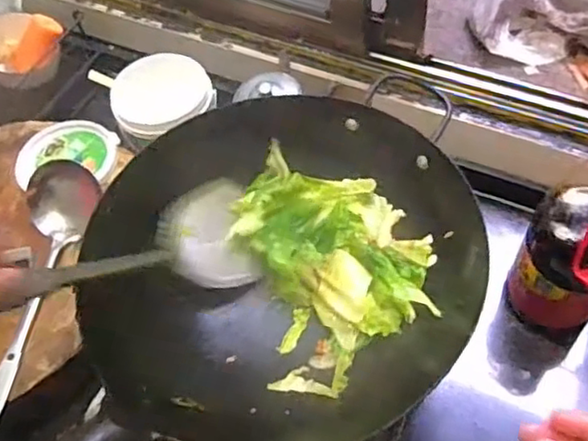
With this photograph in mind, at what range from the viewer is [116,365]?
0.57 m

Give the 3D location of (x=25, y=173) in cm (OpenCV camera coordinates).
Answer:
(-33.3, -5.9, 82.1)

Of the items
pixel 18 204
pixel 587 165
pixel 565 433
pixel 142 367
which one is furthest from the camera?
pixel 18 204

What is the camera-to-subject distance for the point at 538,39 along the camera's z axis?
0.85m

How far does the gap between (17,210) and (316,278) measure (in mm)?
410

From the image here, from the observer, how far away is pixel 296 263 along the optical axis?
24.57 inches

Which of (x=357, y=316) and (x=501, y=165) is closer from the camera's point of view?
(x=357, y=316)

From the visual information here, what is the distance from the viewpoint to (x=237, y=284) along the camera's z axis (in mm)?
629

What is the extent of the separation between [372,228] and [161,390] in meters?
0.25

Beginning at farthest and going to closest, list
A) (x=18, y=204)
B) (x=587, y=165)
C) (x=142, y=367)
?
(x=18, y=204), (x=587, y=165), (x=142, y=367)

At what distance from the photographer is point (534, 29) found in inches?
33.55

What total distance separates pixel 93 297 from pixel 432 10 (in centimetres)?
67.3

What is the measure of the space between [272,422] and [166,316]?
14.3cm

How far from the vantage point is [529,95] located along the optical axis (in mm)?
809

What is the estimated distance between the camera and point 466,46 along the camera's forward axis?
85.6 centimetres

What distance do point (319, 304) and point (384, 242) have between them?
0.09 metres

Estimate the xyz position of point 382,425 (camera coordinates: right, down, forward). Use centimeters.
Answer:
(8.6, 19.6, 59.8)

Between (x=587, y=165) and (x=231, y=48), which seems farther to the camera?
(x=231, y=48)

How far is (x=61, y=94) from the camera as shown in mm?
941

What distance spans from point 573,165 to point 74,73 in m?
0.70

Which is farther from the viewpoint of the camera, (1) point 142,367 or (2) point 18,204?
(2) point 18,204

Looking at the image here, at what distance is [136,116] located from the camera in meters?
0.84

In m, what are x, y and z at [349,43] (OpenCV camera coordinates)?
(0.074, -0.232, 0.824)
